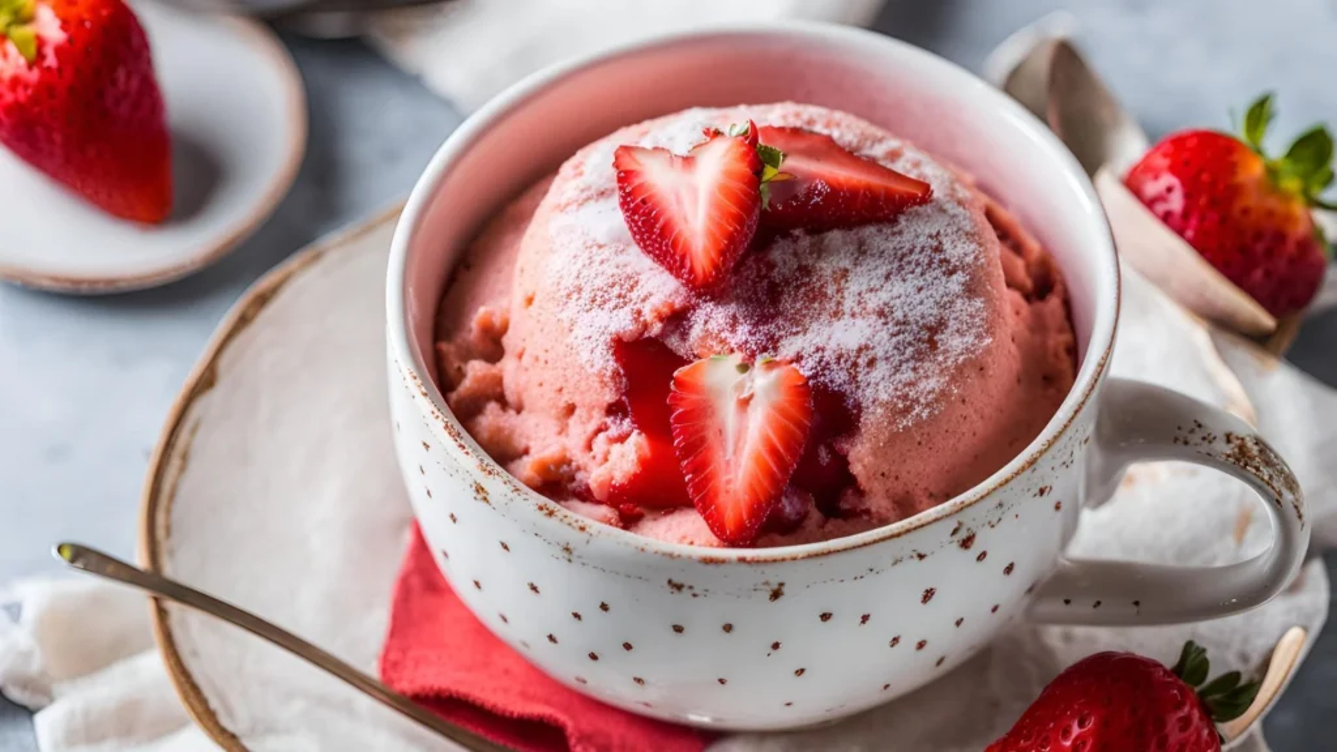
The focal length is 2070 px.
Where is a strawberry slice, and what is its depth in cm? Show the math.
Position in the image: (738, 438)
Endpoints: (731, 545), (742, 358)
Size in the image = sqrt((742 - 731)^2 + (545 - 358)^2) = 187 px
Physical size: about 2.3 cm
Depth = focal length * physical size / size in the image = 2070 * 2.3 / 187 = 25.5 cm
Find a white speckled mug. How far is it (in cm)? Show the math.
Position in the image: (854, 580)
Endpoints: (393, 319), (1295, 559)
Size in the image = sqrt((1295 - 393)^2 + (559 - 319)^2) = 933 px
Physical size: about 12.3 cm
Depth = focal length * physical size / size in the image = 2070 * 12.3 / 933 = 27.3 cm
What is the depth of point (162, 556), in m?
0.30
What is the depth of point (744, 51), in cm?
31.3
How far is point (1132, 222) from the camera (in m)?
0.36
